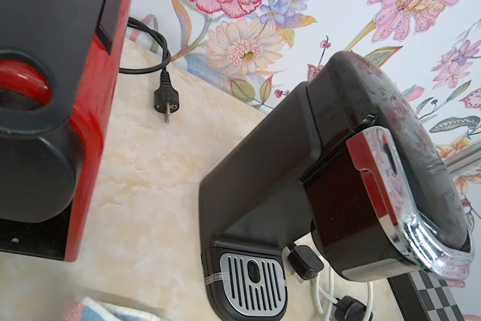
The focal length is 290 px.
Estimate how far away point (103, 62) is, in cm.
15.8
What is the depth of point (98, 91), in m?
0.148
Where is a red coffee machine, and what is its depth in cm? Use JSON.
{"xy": [17, 78], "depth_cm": 11.5}
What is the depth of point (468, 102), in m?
0.628
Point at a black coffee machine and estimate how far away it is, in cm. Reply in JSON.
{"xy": [338, 169], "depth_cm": 23.4}
